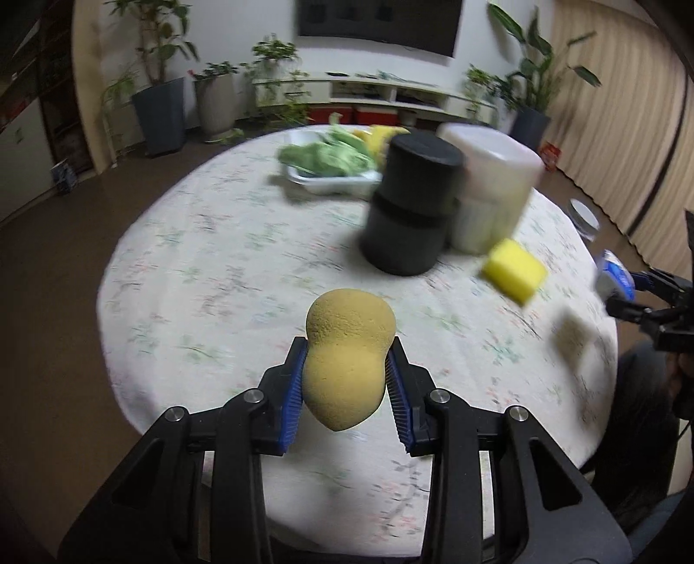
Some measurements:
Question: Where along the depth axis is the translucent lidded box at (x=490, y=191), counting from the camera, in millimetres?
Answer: I'd estimate 211 millimeters.

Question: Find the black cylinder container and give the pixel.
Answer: (x=412, y=208)

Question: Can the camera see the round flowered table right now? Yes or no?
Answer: Yes

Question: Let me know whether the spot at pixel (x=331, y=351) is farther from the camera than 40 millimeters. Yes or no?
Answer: Yes

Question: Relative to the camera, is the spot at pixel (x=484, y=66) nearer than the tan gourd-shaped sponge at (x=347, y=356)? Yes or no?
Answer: No

